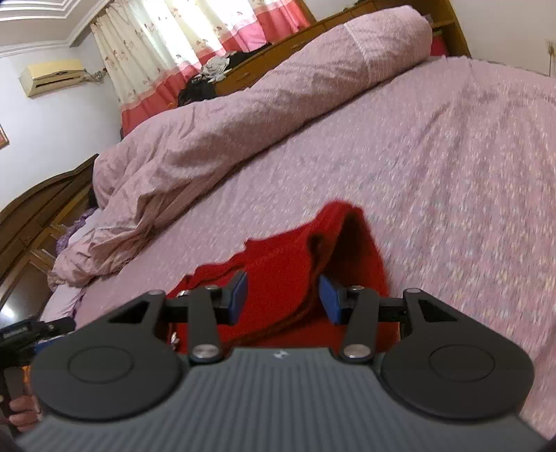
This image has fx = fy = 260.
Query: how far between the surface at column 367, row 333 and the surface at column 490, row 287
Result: 166 millimeters.
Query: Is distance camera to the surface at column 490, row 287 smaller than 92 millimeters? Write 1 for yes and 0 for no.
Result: 0
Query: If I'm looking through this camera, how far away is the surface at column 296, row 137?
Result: 626 millimeters.
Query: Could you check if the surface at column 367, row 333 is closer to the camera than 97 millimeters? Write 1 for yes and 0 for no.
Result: 1
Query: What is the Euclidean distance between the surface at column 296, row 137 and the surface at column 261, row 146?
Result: 99 millimeters.
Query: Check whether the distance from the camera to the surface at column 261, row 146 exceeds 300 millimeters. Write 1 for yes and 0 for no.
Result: 1
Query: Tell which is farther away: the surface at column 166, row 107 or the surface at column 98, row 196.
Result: The surface at column 166, row 107.
